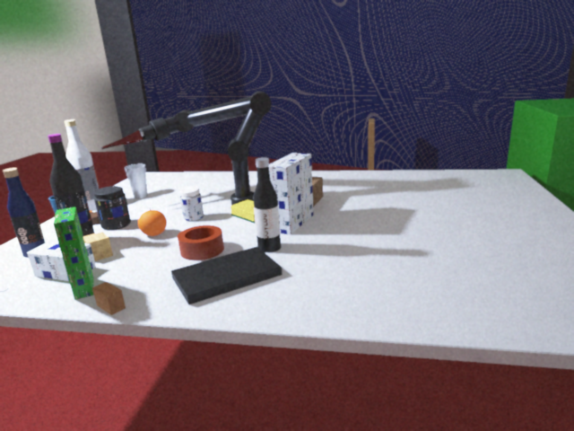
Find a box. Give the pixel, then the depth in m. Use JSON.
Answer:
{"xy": [224, 274], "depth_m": 0.908}

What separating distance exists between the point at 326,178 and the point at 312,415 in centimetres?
86.4

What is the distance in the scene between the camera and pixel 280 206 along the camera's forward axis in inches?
44.01

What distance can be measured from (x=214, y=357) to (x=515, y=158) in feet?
5.077

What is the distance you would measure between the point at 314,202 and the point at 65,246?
2.401 ft

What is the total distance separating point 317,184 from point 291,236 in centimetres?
28.1

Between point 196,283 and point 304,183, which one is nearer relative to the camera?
point 196,283

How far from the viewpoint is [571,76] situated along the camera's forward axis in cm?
271.4

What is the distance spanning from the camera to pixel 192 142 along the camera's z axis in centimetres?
584.5

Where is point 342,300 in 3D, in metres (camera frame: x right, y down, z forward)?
(0.109, 0.167, 0.824)

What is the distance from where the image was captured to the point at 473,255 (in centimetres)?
96.5

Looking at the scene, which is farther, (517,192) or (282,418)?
(282,418)

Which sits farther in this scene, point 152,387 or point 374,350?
point 152,387

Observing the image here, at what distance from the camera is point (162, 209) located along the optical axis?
4.580ft

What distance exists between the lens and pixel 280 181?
1091 mm

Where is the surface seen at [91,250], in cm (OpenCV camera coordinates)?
(-47.2, 8.5, 100.8)

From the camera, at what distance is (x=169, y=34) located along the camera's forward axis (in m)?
5.424

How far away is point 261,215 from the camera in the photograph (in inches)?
39.67
